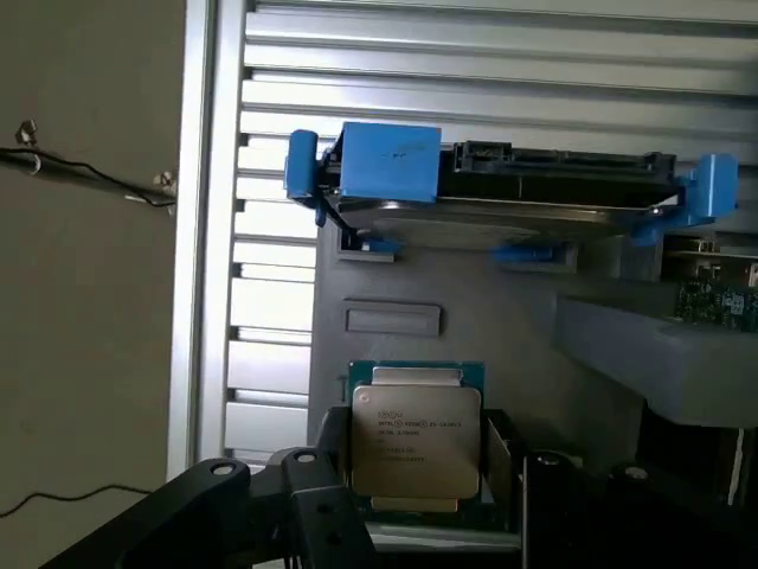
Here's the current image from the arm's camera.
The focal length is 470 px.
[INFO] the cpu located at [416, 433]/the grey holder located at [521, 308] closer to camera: the cpu
